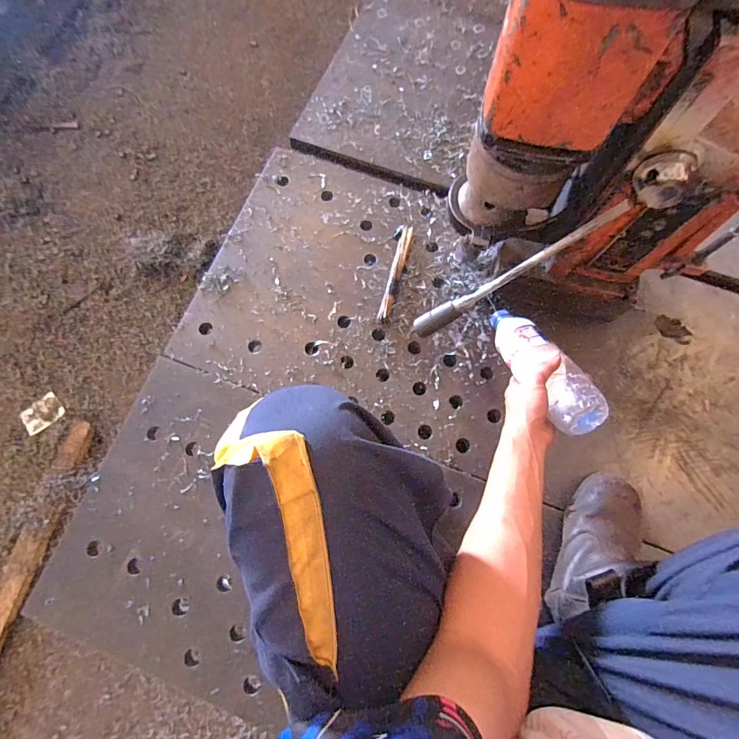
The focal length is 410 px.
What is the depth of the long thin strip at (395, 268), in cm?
79.2
